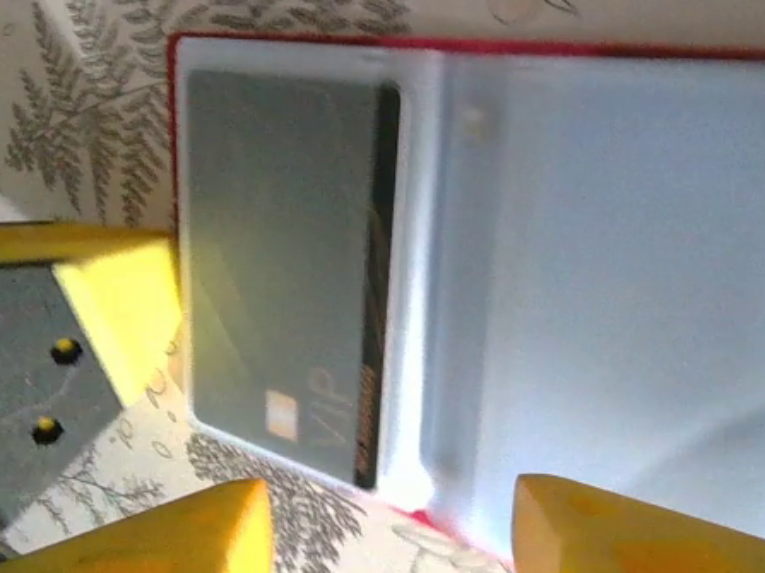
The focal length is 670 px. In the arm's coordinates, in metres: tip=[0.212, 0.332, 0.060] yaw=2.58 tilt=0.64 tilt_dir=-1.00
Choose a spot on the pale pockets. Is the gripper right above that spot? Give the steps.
Pale pockets: at (654, 310)
Spot straight below the gripper: (506, 415)
Gap right in the image ~ 0.026 m
Gap up in the image ~ 0.023 m
Image right, in the arm's axes = (cos(yaw), sin(yaw)) = (cos(2.58), sin(2.58)) = (-0.846, 0.533)
Image up, in the arm's axes = (-sin(yaw), cos(yaw)) = (-0.533, -0.846)
Move = gap right * image right + gap up * image up = 0.026 * (-0.846, 0.533) + 0.023 * (-0.533, -0.846) = (-0.034, -0.006) m
New position = tip + move = (0.212, 0.332) + (-0.034, -0.006) = (0.178, 0.326) m
Length of the move = sqrt((-0.034)**2 + (-0.006)**2) = 0.035 m
Lined up (within 0.02 m)? 0.035 >= 0.02, so no
